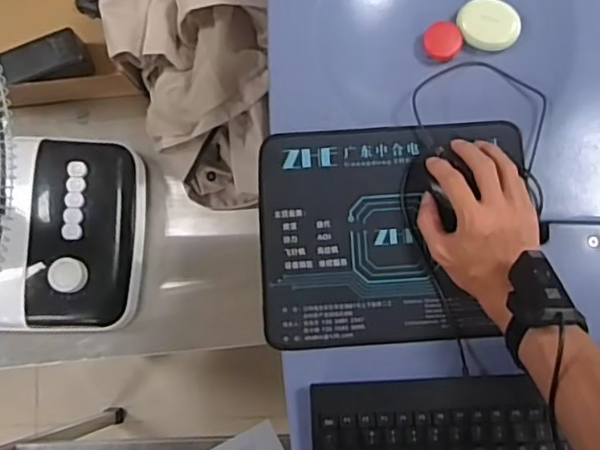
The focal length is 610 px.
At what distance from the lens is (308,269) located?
1.896ft

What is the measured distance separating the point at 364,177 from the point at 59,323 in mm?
495

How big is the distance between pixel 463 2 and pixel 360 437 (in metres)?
0.442

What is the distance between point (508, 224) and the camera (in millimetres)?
509

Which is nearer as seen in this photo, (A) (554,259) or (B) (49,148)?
(A) (554,259)

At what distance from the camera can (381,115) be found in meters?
0.614

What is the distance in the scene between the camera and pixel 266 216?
1.934 ft

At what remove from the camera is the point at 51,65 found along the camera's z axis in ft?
2.916

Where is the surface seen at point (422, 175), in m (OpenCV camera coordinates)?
(0.115, -0.046, 0.563)

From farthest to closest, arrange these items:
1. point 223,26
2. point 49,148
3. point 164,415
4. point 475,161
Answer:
point 164,415 > point 49,148 > point 223,26 > point 475,161

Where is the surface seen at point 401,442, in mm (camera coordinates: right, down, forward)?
(89, 191, 520)

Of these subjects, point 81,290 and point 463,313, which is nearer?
point 463,313

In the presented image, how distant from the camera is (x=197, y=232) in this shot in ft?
2.921

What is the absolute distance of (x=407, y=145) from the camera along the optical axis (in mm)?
588

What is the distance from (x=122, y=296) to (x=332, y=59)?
0.435 metres

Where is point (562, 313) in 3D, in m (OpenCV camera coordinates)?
(0.194, 0.065, 0.432)

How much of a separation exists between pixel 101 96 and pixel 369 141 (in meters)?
0.499

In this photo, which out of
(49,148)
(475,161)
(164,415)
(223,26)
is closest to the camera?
(475,161)

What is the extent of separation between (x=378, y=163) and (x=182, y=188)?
1.256 ft

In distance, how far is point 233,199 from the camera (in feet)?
2.870

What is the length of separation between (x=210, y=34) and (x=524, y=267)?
1.623 ft

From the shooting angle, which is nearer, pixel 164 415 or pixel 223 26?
pixel 223 26

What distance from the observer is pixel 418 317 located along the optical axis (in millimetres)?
561
